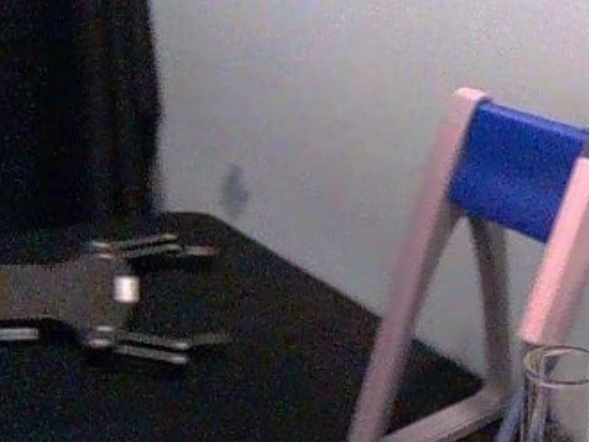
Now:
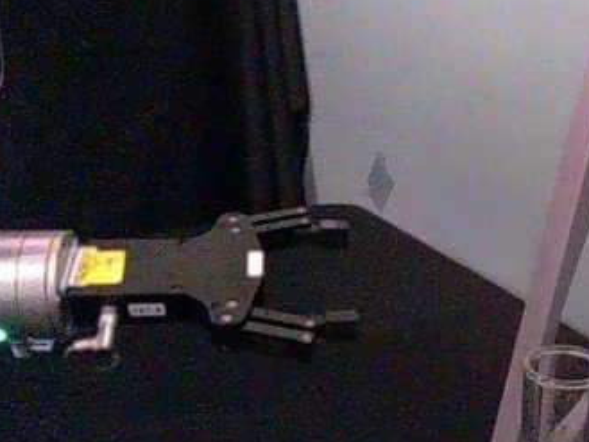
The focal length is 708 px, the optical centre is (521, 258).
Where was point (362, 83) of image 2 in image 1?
[218, 95]
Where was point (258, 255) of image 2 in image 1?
[128, 280]
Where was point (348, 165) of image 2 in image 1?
[199, 173]
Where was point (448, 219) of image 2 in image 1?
[304, 234]
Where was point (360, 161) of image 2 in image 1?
[213, 171]
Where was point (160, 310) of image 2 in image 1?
[28, 334]
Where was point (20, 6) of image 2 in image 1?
out of view
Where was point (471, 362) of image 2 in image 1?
[327, 374]
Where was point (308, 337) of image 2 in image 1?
[181, 359]
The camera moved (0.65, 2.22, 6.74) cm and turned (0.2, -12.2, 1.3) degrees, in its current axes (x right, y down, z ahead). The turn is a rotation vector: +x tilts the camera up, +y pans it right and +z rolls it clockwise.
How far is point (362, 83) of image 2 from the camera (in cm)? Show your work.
Match in image 1: (218, 95)
Lens distortion: small
Corrected for the turn = (218, 95) rotated by (-0.2, 12.2, -1.3) degrees = (381, 113)
Shift in y = 113 − 83 = 30 px
Pixels from centre = 113 − 258 = -145 px
Depth = (focal length × move down − pixels from centre × move ahead) ÷ shift = (708 × 2.22 − (-145) × 6.74) ÷ 30 = (1571.76 − (-977.3)) ÷ 30 = 2549.06 ÷ 30 = 85.0 cm
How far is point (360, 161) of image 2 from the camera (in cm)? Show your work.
Match in image 1: (213, 171)
Lens distortion: small
Corrected for the turn = (213, 171) rotated by (-0.2, 12.2, -1.3) degrees = (378, 184)
Shift in y = 184 − 161 = 23 px
Pixels from centre = 184 − 258 = -74 px
Depth = (focal length × move down − pixels from centre × move ahead) ÷ shift = (708 × 2.22 − (-74) × 6.74) ÷ 23 = (1571.76 − (-498.76)) ÷ 23 = 2070.52 ÷ 23 = 90.0 cm
